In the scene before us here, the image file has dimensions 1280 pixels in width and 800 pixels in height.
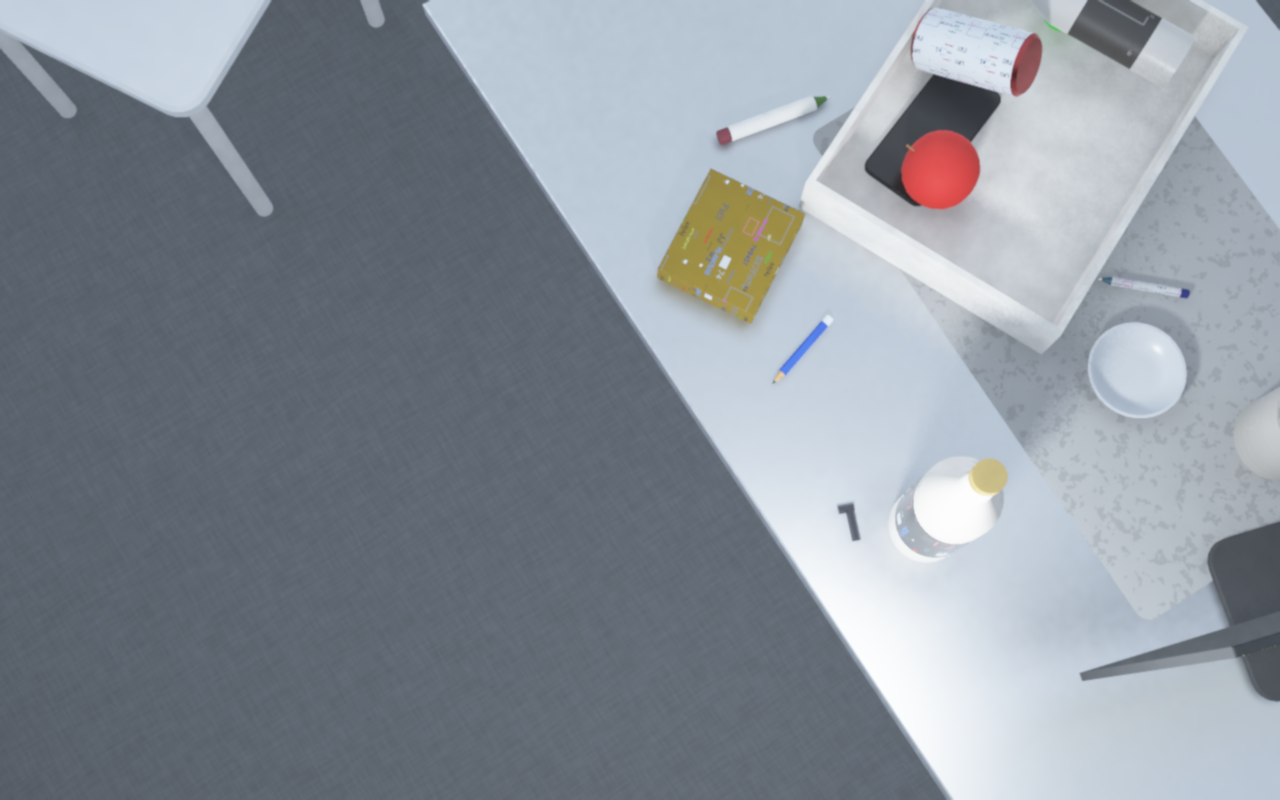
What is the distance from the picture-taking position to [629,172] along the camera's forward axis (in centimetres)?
169.8

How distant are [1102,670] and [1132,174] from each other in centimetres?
58.6

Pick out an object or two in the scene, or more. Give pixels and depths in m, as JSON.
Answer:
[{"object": "pen", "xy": [1146, 286], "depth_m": 1.662}, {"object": "bottle", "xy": [948, 507], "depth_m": 1.400}]

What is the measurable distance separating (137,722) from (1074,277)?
1.580 m

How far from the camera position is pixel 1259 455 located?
159.1 centimetres

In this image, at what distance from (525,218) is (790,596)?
755 mm

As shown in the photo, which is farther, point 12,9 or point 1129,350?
point 12,9

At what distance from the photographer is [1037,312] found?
1663 millimetres

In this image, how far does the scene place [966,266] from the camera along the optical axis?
167.3 centimetres

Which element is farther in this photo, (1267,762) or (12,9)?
(12,9)

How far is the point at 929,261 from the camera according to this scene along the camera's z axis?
1.610 metres

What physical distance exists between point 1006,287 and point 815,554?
352 mm

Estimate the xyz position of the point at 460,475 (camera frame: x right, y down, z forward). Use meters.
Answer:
(-0.286, 0.120, 2.515)

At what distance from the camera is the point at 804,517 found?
1.618 metres

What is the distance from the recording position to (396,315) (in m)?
2.572

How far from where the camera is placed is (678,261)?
163.9 cm

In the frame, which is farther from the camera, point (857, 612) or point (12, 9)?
point (12, 9)

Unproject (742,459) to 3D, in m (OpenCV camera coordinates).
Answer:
(0.106, 0.062, 1.631)
